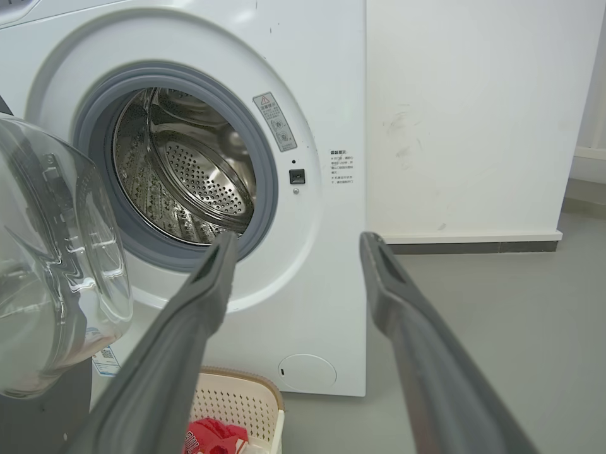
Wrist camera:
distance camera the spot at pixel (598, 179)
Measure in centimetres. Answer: 125.0 cm
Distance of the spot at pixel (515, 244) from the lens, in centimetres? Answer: 108.4 cm
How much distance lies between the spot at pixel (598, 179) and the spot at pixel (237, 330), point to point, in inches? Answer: 60.0 in
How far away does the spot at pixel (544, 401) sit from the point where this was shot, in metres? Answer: 0.613 m
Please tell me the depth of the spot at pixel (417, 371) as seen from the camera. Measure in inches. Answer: 2.8 in
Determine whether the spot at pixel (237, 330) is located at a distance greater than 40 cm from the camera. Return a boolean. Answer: true
